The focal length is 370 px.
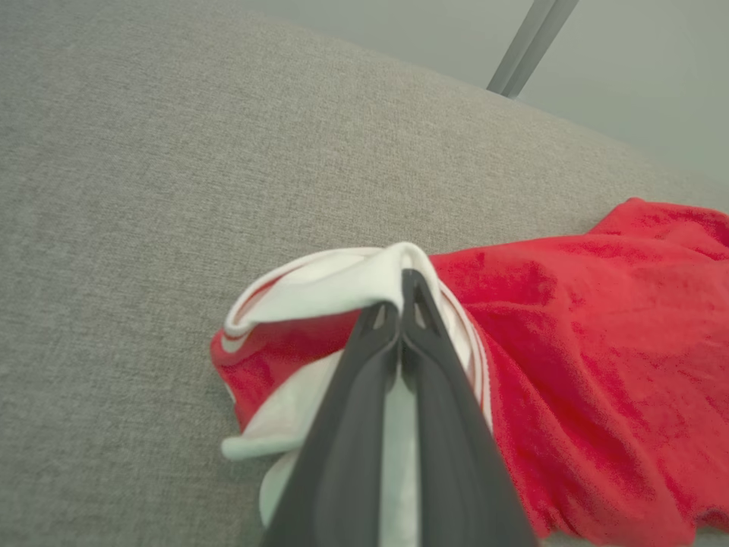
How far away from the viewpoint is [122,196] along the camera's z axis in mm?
162

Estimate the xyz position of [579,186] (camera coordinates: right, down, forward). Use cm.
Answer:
(16.4, -6.7, 26.8)

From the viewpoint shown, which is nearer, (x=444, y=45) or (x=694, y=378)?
(x=694, y=378)

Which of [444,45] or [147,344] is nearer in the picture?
[147,344]

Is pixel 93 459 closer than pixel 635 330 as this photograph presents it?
Yes

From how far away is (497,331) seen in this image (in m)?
0.14

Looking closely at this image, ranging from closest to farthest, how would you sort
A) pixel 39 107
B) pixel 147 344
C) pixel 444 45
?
1. pixel 147 344
2. pixel 39 107
3. pixel 444 45

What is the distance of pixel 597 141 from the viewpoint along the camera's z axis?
0.35 metres

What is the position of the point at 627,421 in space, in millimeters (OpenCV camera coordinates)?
(98, 55, 131)

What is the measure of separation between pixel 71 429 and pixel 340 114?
20.5cm

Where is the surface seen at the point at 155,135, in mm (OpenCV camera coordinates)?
(-104, -69, 186)

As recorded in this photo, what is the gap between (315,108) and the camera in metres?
0.23

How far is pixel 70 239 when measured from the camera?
0.15m

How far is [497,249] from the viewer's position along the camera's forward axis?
15.9 centimetres

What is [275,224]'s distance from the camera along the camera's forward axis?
0.17 metres

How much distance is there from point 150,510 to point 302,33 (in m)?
0.32

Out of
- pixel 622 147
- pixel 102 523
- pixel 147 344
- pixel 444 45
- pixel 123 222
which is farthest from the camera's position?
pixel 444 45

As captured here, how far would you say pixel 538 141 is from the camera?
0.29m

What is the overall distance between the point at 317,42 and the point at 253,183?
17.9 centimetres

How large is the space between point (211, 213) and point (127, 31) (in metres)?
0.17

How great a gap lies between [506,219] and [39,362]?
0.735 ft

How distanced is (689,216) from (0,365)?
0.33m

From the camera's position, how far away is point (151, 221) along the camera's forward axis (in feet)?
0.52
